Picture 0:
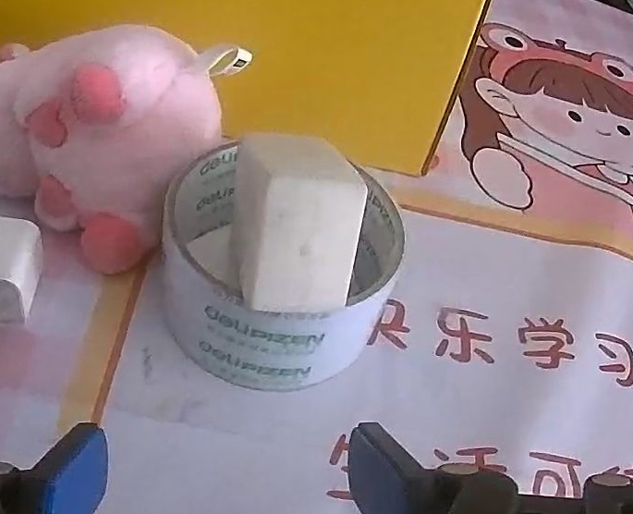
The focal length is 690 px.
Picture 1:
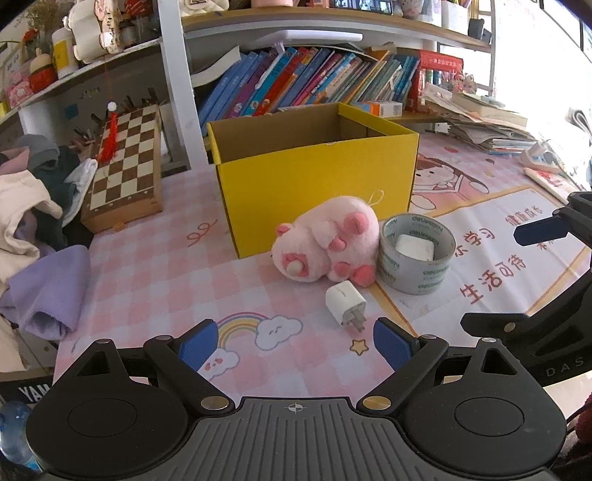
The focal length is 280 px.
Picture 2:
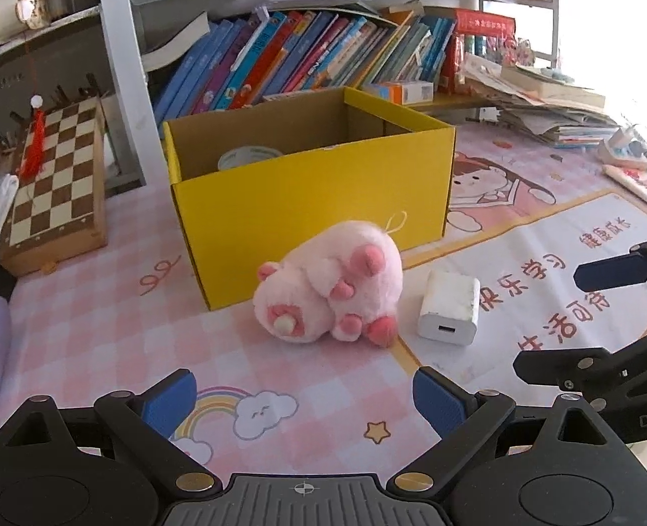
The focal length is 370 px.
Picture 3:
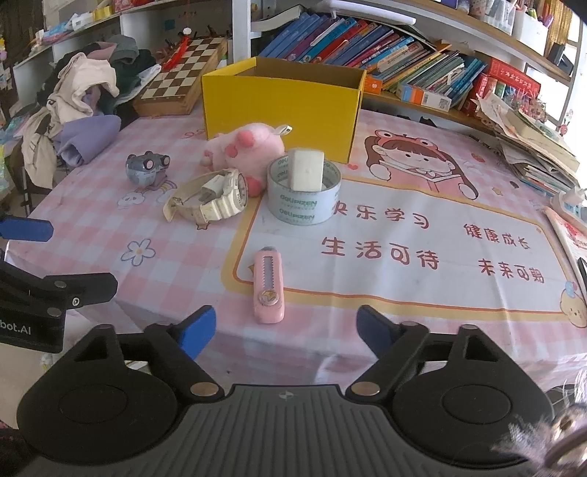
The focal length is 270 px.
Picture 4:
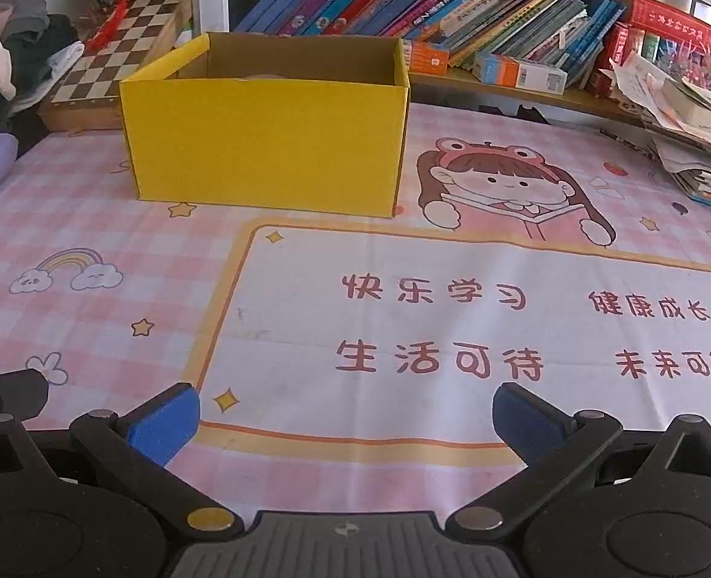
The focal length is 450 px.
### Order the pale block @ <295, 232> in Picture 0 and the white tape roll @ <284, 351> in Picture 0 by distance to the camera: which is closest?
pale block

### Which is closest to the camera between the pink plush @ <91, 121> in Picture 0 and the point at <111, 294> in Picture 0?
pink plush @ <91, 121> in Picture 0

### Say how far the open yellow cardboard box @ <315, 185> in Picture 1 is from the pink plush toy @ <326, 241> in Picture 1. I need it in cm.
7.4

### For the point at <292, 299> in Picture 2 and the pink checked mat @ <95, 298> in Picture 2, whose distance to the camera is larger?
pink checked mat @ <95, 298> in Picture 2

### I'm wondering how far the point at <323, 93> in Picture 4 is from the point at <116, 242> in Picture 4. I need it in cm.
20.9

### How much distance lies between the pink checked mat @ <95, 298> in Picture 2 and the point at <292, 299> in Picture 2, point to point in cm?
22.4

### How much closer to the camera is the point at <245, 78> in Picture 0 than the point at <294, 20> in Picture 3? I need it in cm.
24.2

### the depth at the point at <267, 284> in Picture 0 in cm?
19.2

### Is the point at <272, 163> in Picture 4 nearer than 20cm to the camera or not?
No

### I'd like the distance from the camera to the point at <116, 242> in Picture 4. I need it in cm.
34.5

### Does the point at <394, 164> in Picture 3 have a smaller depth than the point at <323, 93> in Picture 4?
No

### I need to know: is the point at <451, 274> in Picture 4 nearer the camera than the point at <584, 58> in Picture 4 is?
Yes

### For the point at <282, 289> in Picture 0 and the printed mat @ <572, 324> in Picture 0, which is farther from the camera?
printed mat @ <572, 324> in Picture 0

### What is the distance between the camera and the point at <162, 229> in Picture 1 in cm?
37.9

